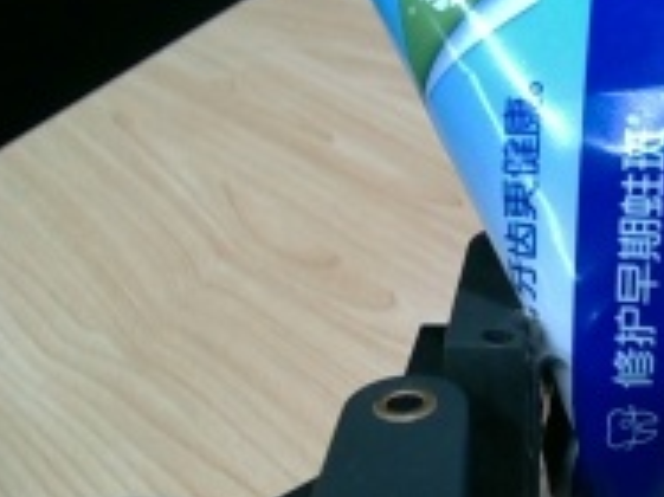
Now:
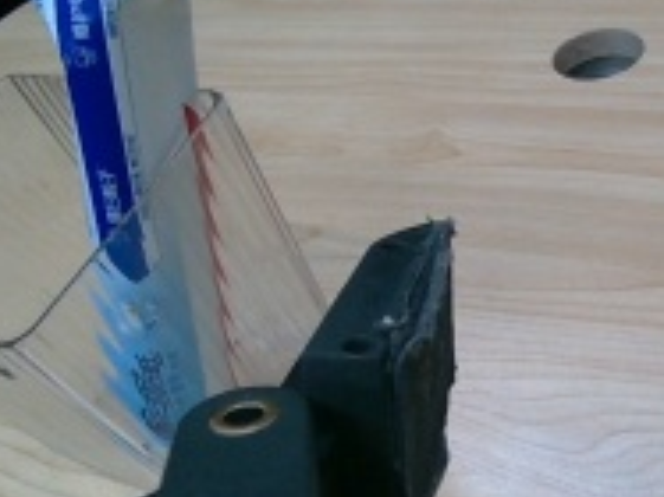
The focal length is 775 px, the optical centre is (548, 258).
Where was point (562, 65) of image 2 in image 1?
out of view
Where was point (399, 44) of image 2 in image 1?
out of view
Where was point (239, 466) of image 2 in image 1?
on the gripper
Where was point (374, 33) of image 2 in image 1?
out of view
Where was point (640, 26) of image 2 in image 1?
out of view
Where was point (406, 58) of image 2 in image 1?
out of view
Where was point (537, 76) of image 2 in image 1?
out of view
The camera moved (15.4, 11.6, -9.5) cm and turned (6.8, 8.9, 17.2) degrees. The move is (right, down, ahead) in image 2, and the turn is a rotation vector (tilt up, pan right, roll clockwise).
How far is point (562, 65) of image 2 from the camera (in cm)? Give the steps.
Match in image 1: out of view, so can't triangulate
Estimated depth: about 42.7 cm
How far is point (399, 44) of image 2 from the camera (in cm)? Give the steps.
Match in image 1: out of view, so can't triangulate
Estimated depth: about 46.7 cm
